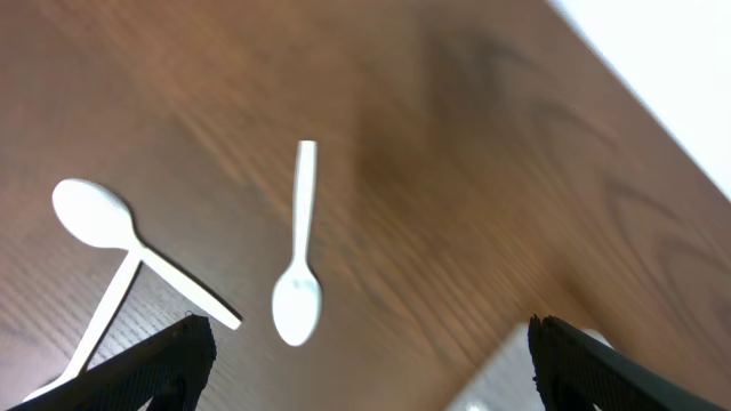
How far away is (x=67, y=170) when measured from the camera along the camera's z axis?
0.902 ft

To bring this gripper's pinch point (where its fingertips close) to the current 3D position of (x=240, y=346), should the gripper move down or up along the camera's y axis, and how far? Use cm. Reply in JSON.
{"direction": "down", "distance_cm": 7.9}

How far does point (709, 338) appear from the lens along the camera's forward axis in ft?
1.328

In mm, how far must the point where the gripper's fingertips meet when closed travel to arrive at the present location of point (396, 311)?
240

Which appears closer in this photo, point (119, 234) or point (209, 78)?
point (119, 234)

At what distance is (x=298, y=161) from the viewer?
31.4cm

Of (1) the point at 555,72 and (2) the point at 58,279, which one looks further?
(1) the point at 555,72

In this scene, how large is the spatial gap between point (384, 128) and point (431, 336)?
0.627 ft

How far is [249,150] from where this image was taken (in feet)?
1.004

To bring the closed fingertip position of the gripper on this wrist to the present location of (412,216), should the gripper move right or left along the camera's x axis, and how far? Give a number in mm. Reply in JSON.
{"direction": "right", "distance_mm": 41}

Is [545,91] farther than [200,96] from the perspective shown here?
Yes

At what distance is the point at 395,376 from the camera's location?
322 millimetres

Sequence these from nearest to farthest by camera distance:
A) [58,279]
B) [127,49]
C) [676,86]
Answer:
1. [58,279]
2. [127,49]
3. [676,86]

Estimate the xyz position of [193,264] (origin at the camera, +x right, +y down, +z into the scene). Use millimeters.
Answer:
(-137, 46, 291)

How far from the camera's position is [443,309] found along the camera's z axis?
33.7 centimetres

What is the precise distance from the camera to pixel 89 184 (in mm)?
277

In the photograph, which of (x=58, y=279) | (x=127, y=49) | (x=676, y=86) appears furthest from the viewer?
(x=676, y=86)

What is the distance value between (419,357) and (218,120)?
26.6cm

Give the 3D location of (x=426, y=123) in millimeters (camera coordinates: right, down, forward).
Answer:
(54, -76, 344)

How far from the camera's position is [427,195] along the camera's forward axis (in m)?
0.339

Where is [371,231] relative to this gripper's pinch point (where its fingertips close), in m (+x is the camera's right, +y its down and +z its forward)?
(0.004, -0.012, 0.230)

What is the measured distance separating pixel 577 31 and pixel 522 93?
0.312 ft

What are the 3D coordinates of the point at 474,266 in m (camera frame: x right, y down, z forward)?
(0.099, 0.057, 0.346)

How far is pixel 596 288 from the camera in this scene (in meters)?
0.376

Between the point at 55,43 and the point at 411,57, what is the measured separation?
286 mm

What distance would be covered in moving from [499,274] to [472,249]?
37 millimetres

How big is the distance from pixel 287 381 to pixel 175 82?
10.18 inches
